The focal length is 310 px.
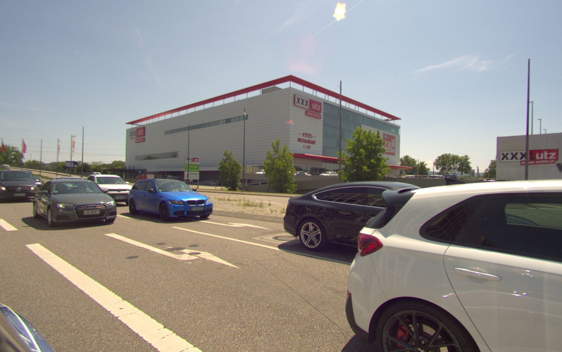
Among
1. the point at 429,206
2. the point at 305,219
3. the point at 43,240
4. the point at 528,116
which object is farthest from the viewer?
the point at 528,116

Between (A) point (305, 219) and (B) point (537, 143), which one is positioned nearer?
(A) point (305, 219)

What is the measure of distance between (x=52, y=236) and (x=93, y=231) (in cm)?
98

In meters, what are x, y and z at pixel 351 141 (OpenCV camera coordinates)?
(7.86, -3.69, 34.68)

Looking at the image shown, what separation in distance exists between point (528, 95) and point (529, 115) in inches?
62.2

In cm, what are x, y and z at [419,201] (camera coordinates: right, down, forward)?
(103, 19, 234)

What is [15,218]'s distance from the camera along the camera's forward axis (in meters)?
10.9

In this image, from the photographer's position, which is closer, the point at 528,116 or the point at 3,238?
the point at 3,238

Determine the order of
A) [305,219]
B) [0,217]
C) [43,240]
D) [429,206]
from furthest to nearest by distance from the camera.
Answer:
1. [0,217]
2. [43,240]
3. [305,219]
4. [429,206]

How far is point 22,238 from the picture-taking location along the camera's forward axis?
7.46 m

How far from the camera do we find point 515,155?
30.6m

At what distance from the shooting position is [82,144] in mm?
61889

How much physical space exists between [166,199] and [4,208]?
10.5 m

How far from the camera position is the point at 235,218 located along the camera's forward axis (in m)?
11.6

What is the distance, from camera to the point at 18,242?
7005 mm

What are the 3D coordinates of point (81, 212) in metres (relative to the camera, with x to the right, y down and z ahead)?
(-5.95, 1.06, 9.16)

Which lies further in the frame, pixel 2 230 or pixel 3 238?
pixel 2 230

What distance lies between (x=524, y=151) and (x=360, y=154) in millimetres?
15060

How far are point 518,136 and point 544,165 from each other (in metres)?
3.28

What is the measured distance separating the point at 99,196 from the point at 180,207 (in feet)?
8.39

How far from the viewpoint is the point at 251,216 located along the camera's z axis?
11316 mm

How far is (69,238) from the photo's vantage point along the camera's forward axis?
736 cm

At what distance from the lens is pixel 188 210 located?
420 inches
